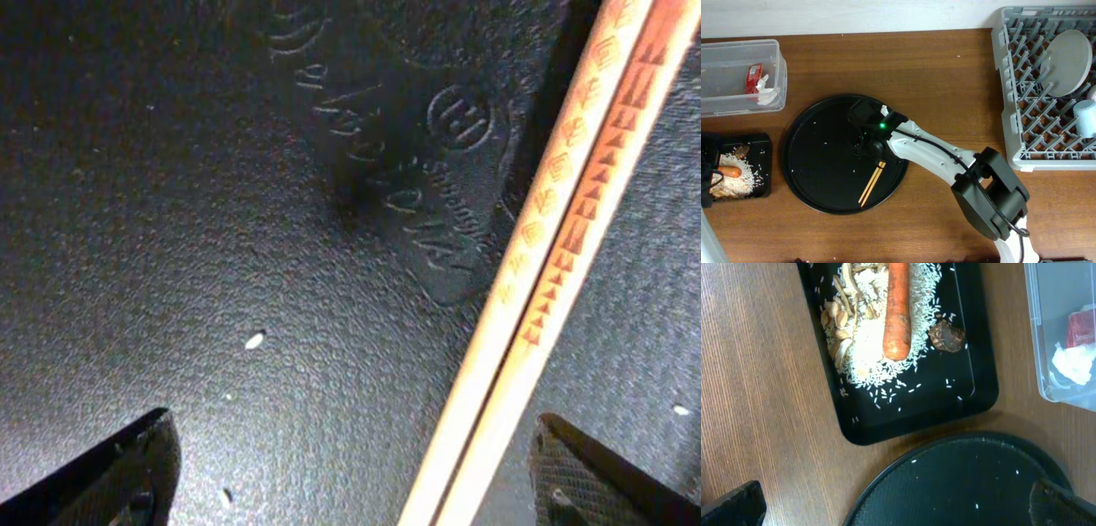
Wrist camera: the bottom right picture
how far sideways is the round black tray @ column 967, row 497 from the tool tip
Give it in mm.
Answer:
Just about 93 millimeters to the right.
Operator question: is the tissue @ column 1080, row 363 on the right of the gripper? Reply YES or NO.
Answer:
YES
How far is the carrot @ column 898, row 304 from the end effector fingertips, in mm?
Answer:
The fingertips are 223 millimeters from the carrot @ column 898, row 304.
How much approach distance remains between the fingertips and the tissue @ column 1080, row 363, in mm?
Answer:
About 239 millimeters, forward only.
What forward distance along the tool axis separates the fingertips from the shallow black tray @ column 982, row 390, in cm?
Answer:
About 24.4 centimeters along the axis.
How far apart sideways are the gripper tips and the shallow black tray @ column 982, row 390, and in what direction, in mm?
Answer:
105 millimeters to the right.
